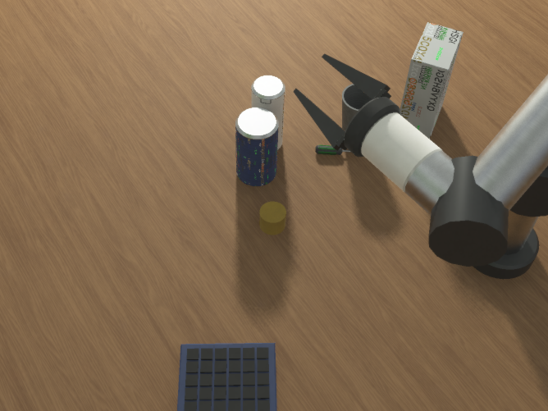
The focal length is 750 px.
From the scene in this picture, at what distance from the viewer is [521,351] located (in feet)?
3.47

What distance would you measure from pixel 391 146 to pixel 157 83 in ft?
2.06

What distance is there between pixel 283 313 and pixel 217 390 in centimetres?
15.3

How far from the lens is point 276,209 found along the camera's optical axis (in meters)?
1.16

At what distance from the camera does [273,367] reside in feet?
3.34

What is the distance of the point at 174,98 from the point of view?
1.34m

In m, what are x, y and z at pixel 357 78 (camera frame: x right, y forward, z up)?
(0.102, 0.924, 0.156)

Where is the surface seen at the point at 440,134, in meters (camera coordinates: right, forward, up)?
(0.291, 1.307, 0.125)

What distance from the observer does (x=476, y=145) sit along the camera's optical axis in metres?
1.29

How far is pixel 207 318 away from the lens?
107.8 cm

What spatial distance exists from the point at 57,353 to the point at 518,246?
2.216 feet

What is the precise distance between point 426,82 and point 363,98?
0.377 feet

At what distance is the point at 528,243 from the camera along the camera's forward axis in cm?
112.9

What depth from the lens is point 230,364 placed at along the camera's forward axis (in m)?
1.02

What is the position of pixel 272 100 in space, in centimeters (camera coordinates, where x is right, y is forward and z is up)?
(-0.2, 116.7, 16.3)

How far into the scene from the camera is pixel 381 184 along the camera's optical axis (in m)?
1.24

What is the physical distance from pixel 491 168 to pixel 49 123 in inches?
31.28
